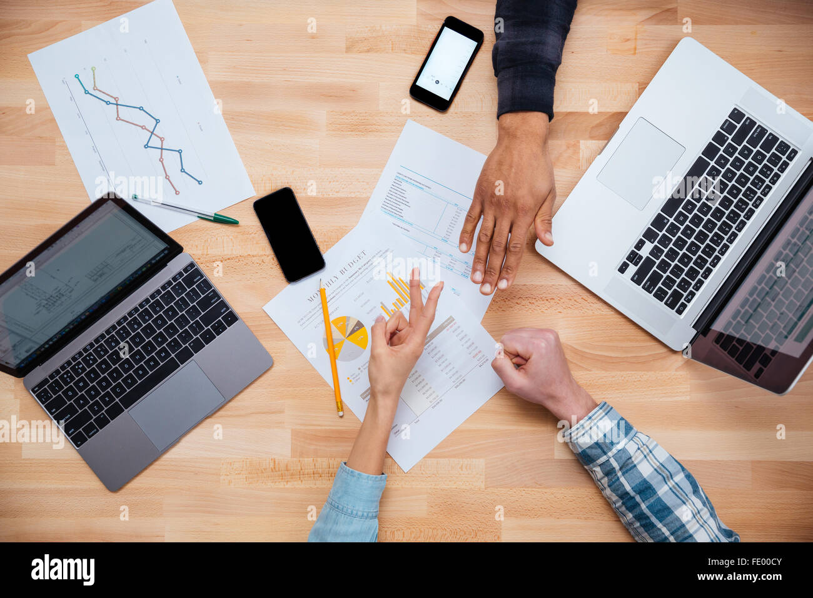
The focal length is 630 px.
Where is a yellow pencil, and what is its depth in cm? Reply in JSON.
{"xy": [330, 349], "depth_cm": 84.3}
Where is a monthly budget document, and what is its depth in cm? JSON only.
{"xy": [352, 319], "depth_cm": 84.9}
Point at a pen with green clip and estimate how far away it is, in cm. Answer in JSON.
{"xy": [189, 211], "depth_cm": 84.5}
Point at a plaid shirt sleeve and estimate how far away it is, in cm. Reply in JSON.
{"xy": [644, 482], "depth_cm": 81.1}
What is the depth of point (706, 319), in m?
0.808
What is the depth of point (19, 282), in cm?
78.0
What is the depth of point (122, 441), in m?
0.822
